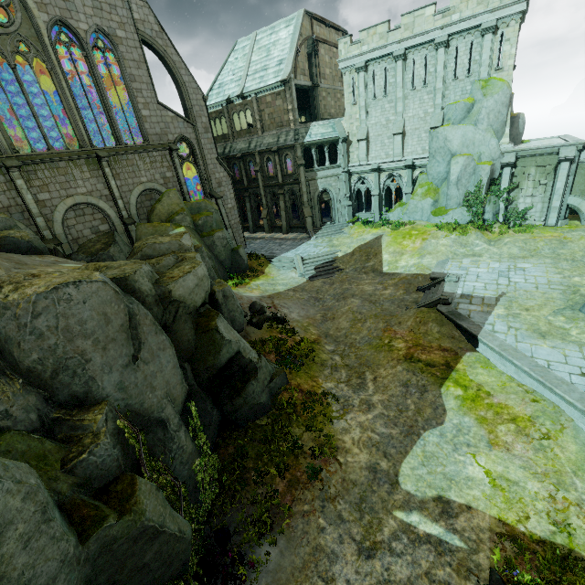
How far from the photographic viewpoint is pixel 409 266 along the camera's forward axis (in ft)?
72.1

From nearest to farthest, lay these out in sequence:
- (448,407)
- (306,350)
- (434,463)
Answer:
(434,463) → (448,407) → (306,350)

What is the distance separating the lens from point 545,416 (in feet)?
33.3

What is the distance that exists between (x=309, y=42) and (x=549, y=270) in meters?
29.9

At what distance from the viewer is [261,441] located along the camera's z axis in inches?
444

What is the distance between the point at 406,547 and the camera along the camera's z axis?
795cm

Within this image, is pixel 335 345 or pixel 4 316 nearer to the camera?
pixel 4 316

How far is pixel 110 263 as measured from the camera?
383 inches

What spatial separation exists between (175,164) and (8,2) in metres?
11.1

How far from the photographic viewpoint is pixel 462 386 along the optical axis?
12.1 metres

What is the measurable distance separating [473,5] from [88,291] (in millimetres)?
30931

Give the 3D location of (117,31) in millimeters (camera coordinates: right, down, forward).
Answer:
(-11828, -17635, 19766)

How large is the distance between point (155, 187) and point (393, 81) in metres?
22.4

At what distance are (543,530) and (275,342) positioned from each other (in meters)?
11.7

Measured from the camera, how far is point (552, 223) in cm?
2352

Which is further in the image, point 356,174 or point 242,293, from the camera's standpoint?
point 356,174

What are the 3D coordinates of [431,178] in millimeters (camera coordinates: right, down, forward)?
(12621, -10304, 26484)

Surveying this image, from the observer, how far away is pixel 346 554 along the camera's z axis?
26.6 feet

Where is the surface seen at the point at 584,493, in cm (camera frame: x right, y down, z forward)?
(821, 564, 822)

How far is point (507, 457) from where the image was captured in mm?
9477

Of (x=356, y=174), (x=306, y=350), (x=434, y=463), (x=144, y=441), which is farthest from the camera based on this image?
(x=356, y=174)

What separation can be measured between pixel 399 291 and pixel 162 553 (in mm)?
17926

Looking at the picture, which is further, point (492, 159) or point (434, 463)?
point (492, 159)
